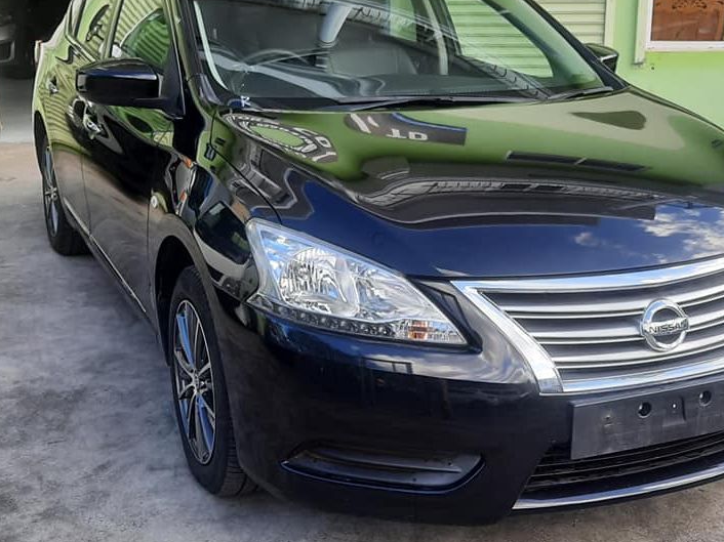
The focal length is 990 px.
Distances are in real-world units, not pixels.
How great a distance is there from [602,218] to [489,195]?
10.9 inches

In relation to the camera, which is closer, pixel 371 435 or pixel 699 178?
pixel 371 435

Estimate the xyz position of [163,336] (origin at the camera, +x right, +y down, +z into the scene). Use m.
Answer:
(-0.62, 0.20, 3.09)

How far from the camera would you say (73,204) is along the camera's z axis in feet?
14.3

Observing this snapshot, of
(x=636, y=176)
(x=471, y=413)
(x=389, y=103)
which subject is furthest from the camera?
(x=389, y=103)

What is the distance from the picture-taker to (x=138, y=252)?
3.25 m

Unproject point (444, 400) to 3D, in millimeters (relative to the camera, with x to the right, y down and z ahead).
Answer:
(180, 282, 2163)

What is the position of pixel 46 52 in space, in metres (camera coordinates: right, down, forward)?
(-1.60, -1.11, 5.00)

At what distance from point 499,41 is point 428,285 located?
1.83 m

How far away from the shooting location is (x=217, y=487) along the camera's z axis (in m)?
2.72

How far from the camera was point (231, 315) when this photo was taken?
7.89 feet

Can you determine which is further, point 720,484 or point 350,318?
point 720,484

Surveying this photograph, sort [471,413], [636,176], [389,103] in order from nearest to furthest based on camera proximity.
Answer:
[471,413] < [636,176] < [389,103]

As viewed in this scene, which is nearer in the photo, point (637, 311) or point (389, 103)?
point (637, 311)

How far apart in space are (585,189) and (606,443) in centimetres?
65

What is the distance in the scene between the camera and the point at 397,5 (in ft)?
12.4

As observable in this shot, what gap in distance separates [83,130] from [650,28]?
470 cm

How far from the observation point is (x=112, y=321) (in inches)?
167

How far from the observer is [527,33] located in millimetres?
3825

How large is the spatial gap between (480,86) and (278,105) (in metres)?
0.79

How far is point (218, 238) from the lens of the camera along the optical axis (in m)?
2.50

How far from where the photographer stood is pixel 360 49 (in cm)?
345

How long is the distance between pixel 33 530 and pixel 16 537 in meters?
0.05
